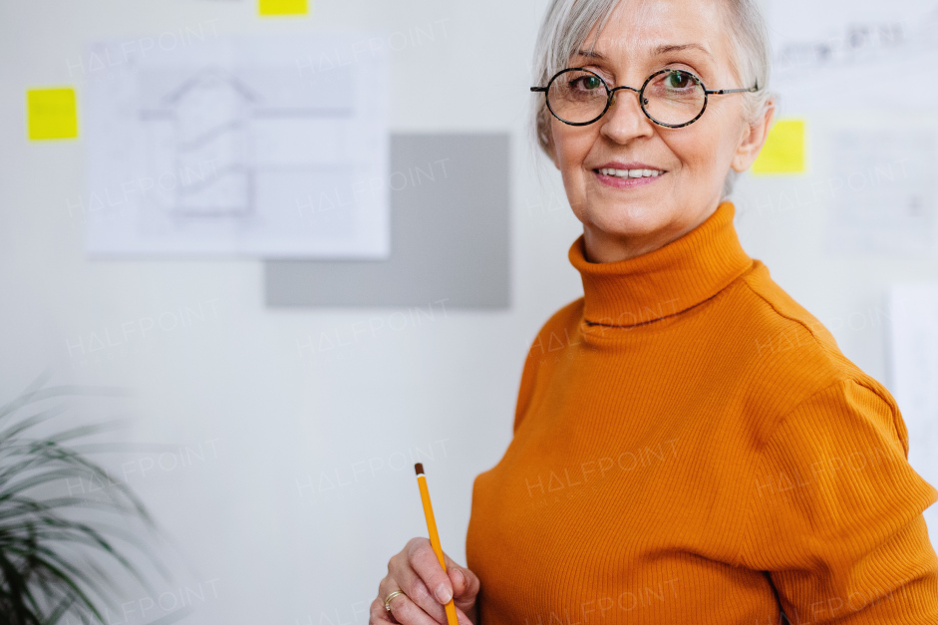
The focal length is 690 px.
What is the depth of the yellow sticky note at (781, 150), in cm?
120.7
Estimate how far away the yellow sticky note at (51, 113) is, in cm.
127.8
